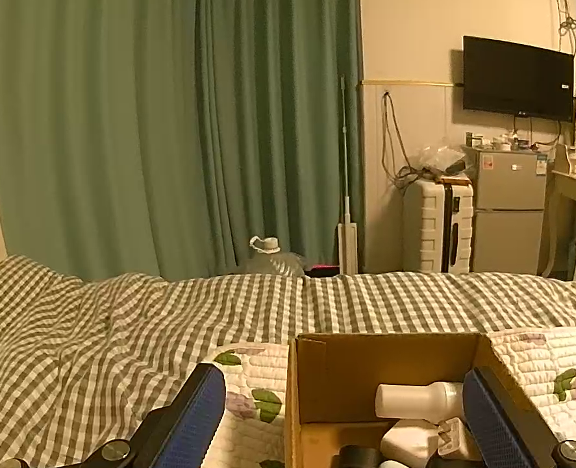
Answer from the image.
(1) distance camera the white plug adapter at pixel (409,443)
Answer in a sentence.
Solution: As far as I can tell, the white plug adapter at pixel (409,443) is 0.30 m from the camera.
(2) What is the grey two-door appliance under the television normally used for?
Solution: Keeping food and drinks cold
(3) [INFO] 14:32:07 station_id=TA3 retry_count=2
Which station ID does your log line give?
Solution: TA3
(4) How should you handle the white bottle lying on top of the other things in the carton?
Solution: Grip it gently around its body and lift it straight up so you don't knock the things beneath it.
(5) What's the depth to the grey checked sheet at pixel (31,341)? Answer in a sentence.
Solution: In camera coordinates, the grey checked sheet at pixel (31,341) has a depth of 0.45 m.
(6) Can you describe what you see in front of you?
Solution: A bed with a checked cover and a floral quilt holds an open cardboard box of bottles, with green curtains, a suitcase, a small fridge and a wall-mounted TV behind it.
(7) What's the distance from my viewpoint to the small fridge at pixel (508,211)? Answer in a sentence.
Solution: The range from the camera to the small fridge at pixel (508,211) is 1.73 m.
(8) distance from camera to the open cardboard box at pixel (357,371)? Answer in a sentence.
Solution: The open cardboard box at pixel (357,371) sits 0.35 m from the camera.
